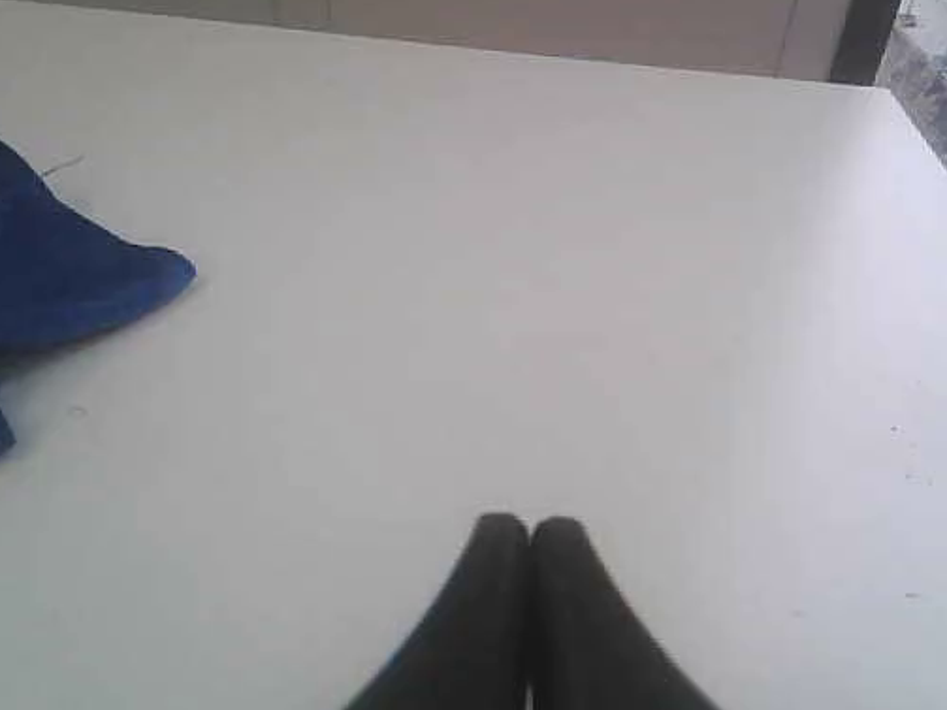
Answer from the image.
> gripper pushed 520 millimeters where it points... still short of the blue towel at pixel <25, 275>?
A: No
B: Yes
A
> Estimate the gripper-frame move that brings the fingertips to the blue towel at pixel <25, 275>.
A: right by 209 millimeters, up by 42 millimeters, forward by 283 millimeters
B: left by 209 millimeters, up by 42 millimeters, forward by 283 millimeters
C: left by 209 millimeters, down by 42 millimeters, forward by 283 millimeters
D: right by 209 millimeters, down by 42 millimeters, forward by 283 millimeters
C
